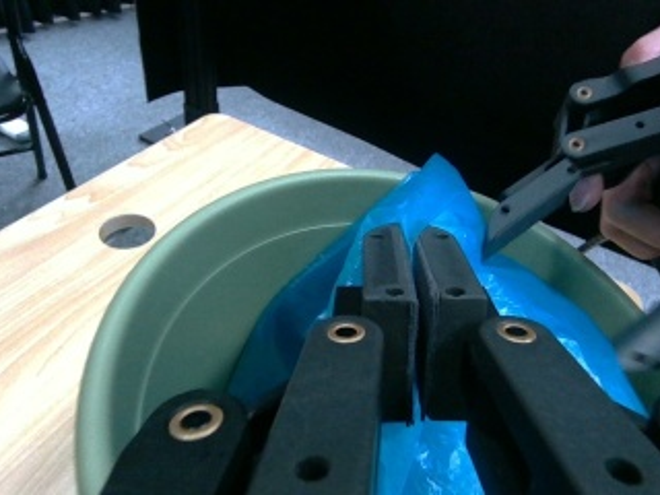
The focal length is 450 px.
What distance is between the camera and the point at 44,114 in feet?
3.190

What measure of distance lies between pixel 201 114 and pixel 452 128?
81.9 cm

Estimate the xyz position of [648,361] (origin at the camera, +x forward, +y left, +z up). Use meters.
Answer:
(0.123, -0.093, -0.033)

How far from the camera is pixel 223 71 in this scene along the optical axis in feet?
5.210

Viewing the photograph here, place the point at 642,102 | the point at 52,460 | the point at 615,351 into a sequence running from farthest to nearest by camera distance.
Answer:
1. the point at 52,460
2. the point at 642,102
3. the point at 615,351

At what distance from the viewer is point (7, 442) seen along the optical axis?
0.302m

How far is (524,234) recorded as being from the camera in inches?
8.70

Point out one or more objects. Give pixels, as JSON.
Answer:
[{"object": "blue bag", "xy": [545, 310]}]

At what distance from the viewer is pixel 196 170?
1.758 feet

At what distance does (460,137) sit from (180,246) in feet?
4.090

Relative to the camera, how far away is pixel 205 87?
145.2 cm

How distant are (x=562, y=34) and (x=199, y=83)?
1.042 meters

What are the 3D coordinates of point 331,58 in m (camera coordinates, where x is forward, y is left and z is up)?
(1.359, -0.005, 0.572)

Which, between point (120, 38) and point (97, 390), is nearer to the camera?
point (97, 390)

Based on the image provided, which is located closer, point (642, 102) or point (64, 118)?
point (642, 102)

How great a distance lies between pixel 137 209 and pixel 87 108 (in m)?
1.455

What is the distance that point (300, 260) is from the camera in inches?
9.70

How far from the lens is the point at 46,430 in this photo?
0.310 meters
